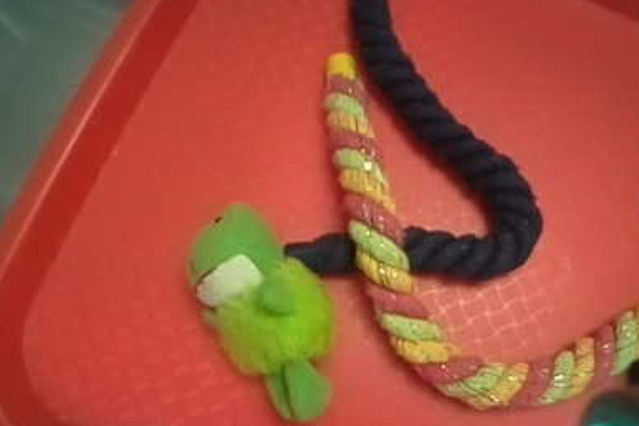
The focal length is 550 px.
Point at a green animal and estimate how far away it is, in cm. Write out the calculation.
Position in the image: (269, 310)
Endpoints: (229, 353), (314, 274)
Size in pixels = √((314 - 229)² + (353 - 274)²) = 116 px
Physical size ≈ 3.8 cm
Depth = focal length · physical size / size in pixels = 550 · 3.8 / 116 = 18.0 cm
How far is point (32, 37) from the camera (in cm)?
24.2
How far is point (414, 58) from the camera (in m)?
0.223
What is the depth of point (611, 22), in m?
0.240
